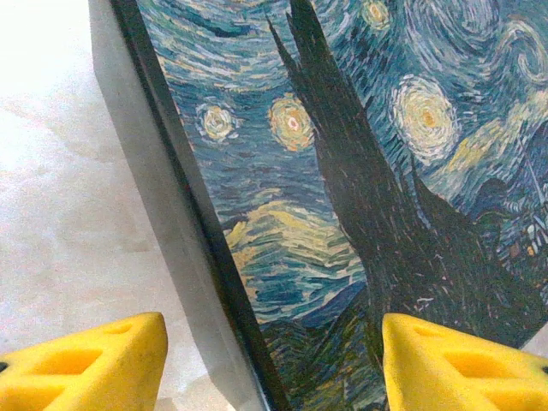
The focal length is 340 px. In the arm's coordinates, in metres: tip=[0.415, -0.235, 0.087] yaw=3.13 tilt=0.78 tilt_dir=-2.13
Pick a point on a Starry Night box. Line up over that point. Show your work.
Starry Night box: pixel (337, 156)
Where the gripper would land: (271, 331)
Offset right in the picture: about 0.017 m
Offset up in the picture: about 0.051 m
Picture right, in the arm's axes = (cos(yaw), sin(yaw)) = (cos(3.13), sin(3.13)) = (-1.000, 0.012)
Picture up, in the arm's axes = (-sin(yaw), cos(yaw)) = (-0.012, -1.000)
Move = offset right * picture right + offset up * picture up = 0.017 * (-1.000, 0.012) + 0.051 * (-0.012, -1.000) = (-0.018, -0.051) m
Goal = tip + move = (0.415, -0.235) + (-0.018, -0.051) = (0.397, -0.286) m
Length of the move = sqrt((-0.018)^2 + (-0.051)^2) = 0.054 m
Lined up already (within 0.02 m)? 0.054 >= 0.02, so no
